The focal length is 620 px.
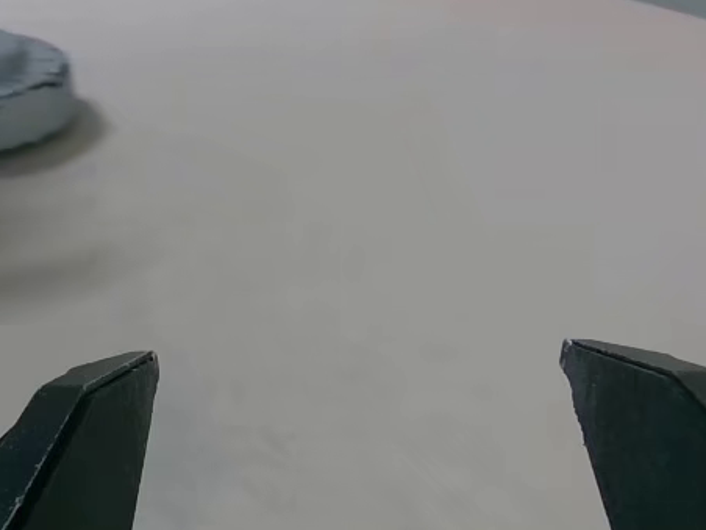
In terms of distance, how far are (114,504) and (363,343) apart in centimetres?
12.4

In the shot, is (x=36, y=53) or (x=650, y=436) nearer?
(x=650, y=436)

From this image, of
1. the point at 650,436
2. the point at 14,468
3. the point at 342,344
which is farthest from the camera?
the point at 342,344

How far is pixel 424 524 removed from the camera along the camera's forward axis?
0.149m

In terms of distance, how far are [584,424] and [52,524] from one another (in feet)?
0.251

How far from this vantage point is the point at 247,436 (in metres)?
0.162

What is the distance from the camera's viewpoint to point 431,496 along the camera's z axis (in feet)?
0.509

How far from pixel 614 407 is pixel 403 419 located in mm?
90

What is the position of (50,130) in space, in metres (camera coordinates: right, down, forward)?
(-0.144, -0.064, 0.284)

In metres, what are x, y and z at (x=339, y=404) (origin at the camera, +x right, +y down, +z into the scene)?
(-0.004, 0.040, 0.175)

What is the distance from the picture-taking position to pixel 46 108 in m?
0.279

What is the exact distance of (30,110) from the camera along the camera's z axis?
27.2 centimetres

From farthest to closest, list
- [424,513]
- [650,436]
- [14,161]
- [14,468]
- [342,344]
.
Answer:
[14,161]
[342,344]
[424,513]
[650,436]
[14,468]

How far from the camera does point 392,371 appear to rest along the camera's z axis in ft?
0.614

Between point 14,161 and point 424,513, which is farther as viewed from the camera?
point 14,161

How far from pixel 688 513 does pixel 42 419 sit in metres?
0.075

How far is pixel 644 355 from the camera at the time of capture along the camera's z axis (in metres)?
0.089

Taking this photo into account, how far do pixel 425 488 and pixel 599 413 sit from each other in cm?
7.6

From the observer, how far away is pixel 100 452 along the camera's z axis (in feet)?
0.237

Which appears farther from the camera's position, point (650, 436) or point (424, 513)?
point (424, 513)

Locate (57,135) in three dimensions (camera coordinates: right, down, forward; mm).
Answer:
(-141, -62, 285)

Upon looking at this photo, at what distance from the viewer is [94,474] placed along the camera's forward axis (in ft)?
0.229

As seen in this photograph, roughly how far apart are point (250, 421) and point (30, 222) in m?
0.129
